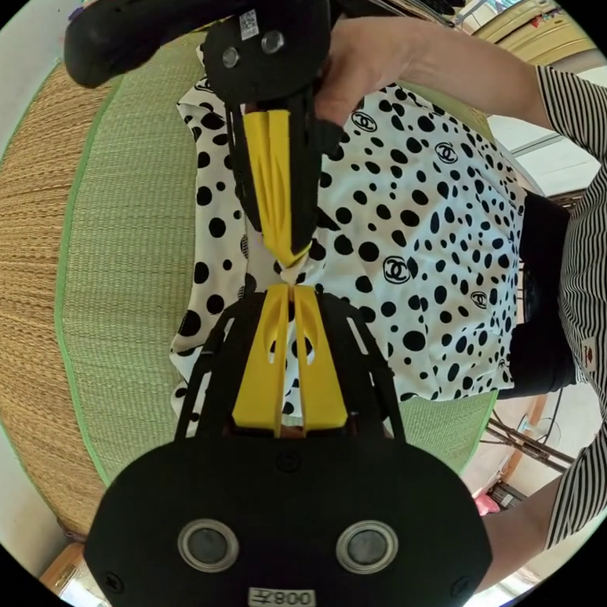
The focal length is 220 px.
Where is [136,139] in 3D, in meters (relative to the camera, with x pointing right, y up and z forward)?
(-0.178, 0.176, 0.153)

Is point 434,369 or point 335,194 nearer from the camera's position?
point 335,194

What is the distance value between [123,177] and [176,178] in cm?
6.3

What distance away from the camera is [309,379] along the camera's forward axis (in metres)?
0.075

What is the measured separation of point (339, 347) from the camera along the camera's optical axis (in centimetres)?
8.6

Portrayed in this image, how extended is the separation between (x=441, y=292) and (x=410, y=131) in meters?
0.220

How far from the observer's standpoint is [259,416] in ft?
0.208

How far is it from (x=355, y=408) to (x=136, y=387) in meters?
0.222

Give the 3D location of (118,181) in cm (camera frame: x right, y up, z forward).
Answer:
(-18.8, 12.4, 15.4)

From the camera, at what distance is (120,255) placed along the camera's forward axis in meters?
0.164

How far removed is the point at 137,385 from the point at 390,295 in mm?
282

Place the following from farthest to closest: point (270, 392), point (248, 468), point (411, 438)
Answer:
point (411, 438), point (270, 392), point (248, 468)

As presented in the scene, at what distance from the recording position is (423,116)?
0.713 feet

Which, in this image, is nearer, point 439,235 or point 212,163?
point 212,163

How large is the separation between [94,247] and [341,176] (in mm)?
268

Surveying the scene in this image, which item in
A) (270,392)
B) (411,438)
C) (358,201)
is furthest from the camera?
(411,438)

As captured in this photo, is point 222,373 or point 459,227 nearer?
point 222,373

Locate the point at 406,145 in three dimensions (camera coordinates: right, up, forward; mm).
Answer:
(137, 201, 224)

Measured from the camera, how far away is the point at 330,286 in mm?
213

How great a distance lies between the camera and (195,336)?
182 mm

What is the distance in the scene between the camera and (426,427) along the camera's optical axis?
0.291 m

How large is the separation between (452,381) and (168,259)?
0.393 metres

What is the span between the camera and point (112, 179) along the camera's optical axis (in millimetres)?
152
